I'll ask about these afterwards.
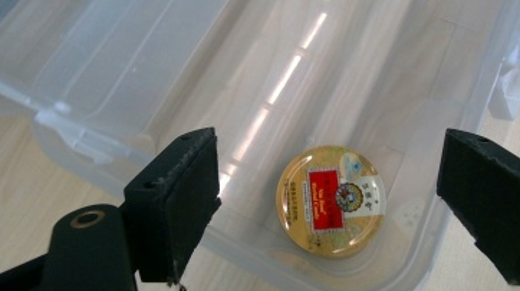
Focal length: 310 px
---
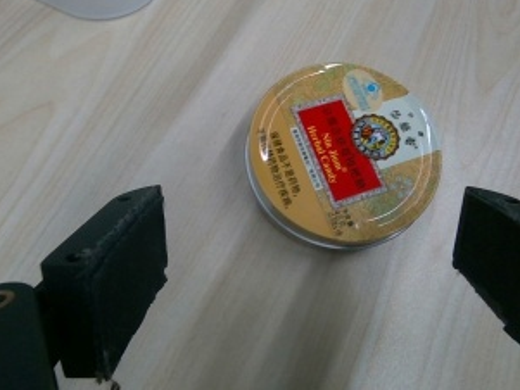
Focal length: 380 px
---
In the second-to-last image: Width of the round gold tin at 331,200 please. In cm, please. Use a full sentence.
A gripper closing on the round gold tin at 331,200 needs an opening of about 6.9 centimeters.

